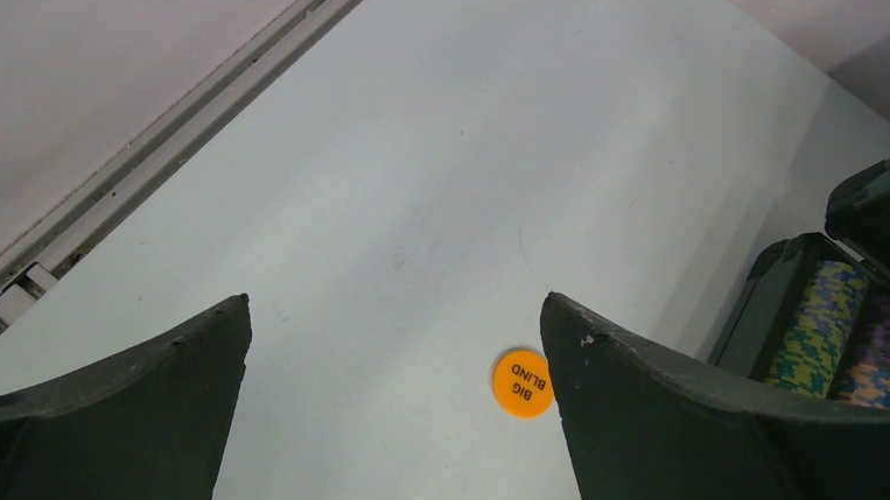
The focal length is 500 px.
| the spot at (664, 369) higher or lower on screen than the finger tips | lower |
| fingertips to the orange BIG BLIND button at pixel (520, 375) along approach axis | 8.4 cm |
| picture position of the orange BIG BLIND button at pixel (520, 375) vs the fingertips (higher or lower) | lower |
